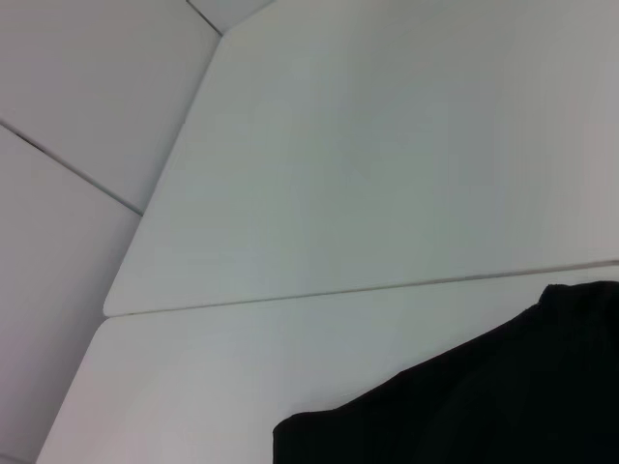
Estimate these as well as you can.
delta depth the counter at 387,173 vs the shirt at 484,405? Roughly 19.6 centimeters.
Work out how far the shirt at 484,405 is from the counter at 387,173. About 26.3 centimeters.
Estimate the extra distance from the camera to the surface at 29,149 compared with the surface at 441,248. by 31.8 centimeters
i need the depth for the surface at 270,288 60.5 centimeters, roughly.
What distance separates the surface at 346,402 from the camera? The depth is 46.8 centimeters.
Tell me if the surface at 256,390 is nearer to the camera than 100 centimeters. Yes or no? yes
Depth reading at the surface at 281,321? That's 56.8 centimeters.
